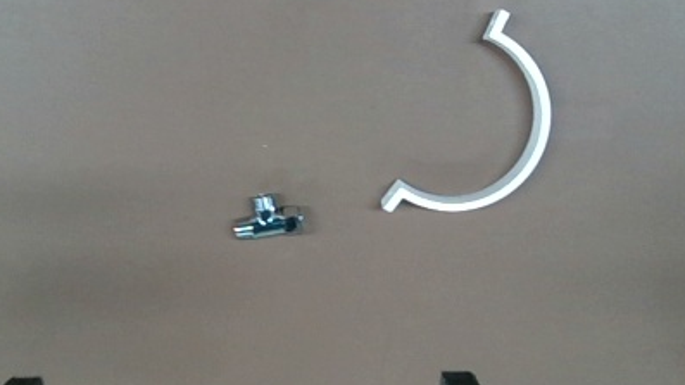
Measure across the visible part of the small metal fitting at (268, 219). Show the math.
Physical size ≈ 3.7 cm
Edges: (265, 193), (270, 234)
Apparent size = √((270 − 265)² + (234 − 193)²) = 41 px
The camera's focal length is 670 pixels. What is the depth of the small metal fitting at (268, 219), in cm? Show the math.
Depth = focal length × physical size ÷ apparent size = 670 × 3.7 ÷ 41 = 60.5 cm
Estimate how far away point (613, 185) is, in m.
0.58
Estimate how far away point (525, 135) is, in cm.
58.1
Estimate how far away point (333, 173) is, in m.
0.59
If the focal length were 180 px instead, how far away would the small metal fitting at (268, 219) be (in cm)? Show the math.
Depth = focal length × physical size ÷ apparent size = 180 × 3.7 ÷ 41 = 16.2 cm
